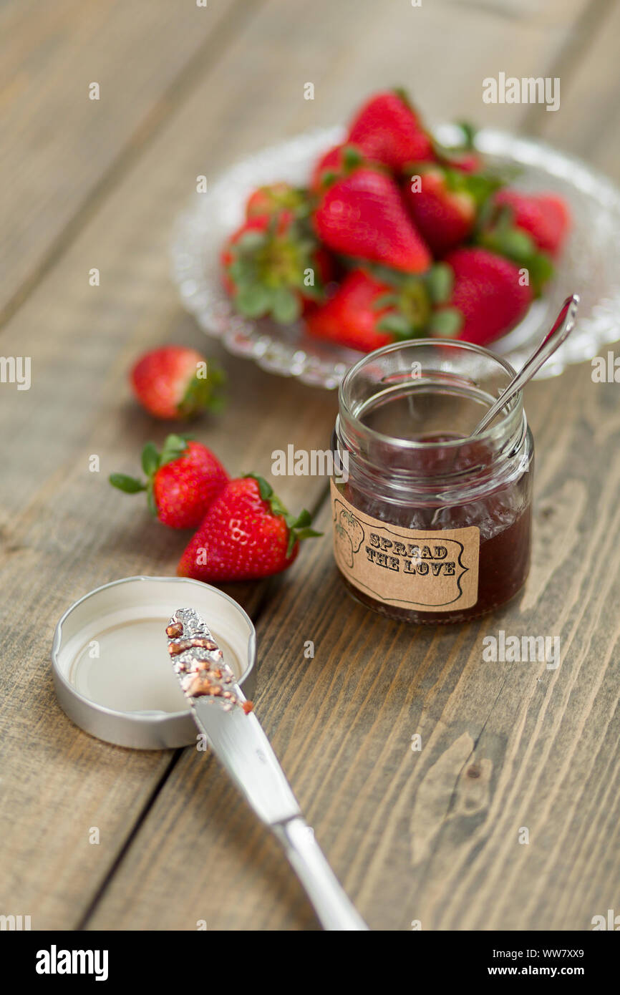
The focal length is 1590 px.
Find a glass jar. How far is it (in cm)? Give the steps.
Position in the image: (431, 482)
Endpoints: (425, 339), (437, 622)
Apparent size = sqrt((437 - 425)^2 + (622 - 339)^2) = 283 px
Real size ≈ 9.8 cm
Depth = focal length * real size / apparent size = 1590 * 9.8 / 283 = 55.1 cm
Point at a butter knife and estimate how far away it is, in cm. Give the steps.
Position in the image: (253, 760)
Endpoints: (172, 617), (346, 928)
Apparent size = sqrt((346 - 172)^2 + (928 - 617)^2) = 356 px
Real size ≈ 11.4 cm
Depth = focal length * real size / apparent size = 1590 * 11.4 / 356 = 50.9 cm
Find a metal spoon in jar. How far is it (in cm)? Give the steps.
Position in the image: (535, 359)
Endpoints: (476, 435), (578, 295)
Apparent size = sqrt((578 - 476)^2 + (435 - 295)^2) = 173 px
Real size ≈ 5.9 cm
Depth = focal length * real size / apparent size = 1590 * 5.9 / 173 = 54.2 cm
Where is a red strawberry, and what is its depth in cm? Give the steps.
Position in the image: (378, 308)
Endpoints: (308, 329), (449, 288)
Apparent size = sqrt((449 - 308)^2 + (329 - 288)^2) = 147 px
Real size ≈ 6.1 cm
Depth = focal length * real size / apparent size = 1590 * 6.1 / 147 = 66.0 cm
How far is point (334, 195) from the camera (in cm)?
64.9
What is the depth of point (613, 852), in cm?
50.4
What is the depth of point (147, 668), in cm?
54.8
